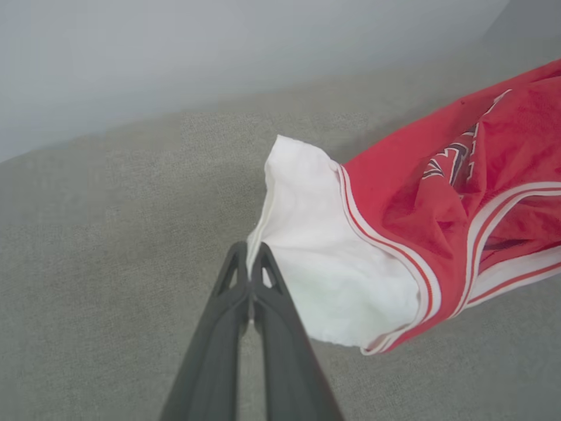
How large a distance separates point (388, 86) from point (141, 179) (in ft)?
1.120

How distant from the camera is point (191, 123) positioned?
34.0cm

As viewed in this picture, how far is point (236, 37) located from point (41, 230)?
0.372 metres

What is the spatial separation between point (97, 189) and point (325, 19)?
431 millimetres

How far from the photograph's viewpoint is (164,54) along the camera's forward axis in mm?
403

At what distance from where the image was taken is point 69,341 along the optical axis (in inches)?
9.00

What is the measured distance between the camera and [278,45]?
477mm

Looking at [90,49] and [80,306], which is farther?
[90,49]

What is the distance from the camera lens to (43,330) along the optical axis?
23.0 cm

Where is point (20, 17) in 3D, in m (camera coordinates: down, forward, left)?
(-0.219, 0.288, 0.291)

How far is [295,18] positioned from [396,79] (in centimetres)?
18.2

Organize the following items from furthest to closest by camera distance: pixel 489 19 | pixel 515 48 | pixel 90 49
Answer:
pixel 489 19 > pixel 515 48 > pixel 90 49

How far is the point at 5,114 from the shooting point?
0.366 meters

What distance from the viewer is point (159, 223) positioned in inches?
11.01

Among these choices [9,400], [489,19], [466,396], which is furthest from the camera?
[489,19]

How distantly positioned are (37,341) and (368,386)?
11.82 inches

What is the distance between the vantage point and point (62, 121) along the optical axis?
0.414 metres

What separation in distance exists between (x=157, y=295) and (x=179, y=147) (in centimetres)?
16.7

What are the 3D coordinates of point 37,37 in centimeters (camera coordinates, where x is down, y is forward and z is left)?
(-21.0, 31.1, 29.0)

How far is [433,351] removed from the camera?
271mm

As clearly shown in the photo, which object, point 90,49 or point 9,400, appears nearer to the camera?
point 9,400

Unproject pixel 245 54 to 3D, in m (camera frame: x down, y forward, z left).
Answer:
(-0.252, 0.461, 0.057)
